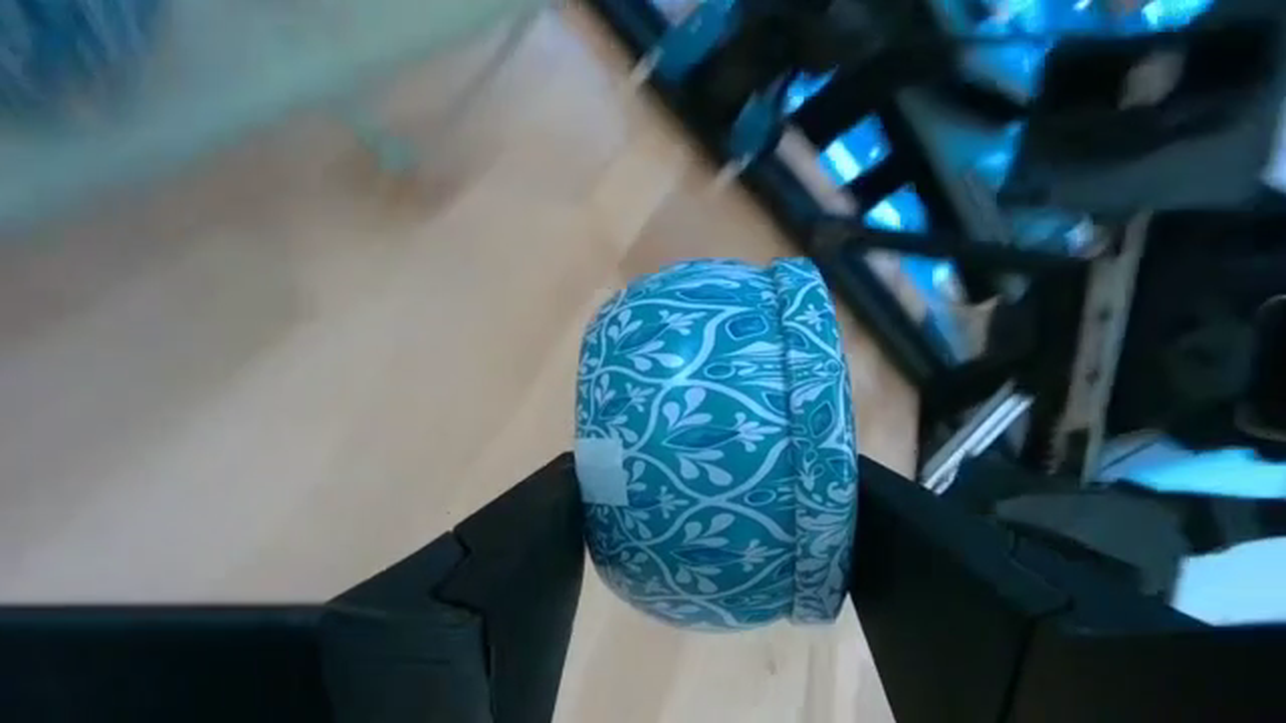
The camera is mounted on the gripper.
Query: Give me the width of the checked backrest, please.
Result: I can't answer that: there isn't a checked backrest in the photo.
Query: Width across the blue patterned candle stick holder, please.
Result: It's about 3.8 cm across.
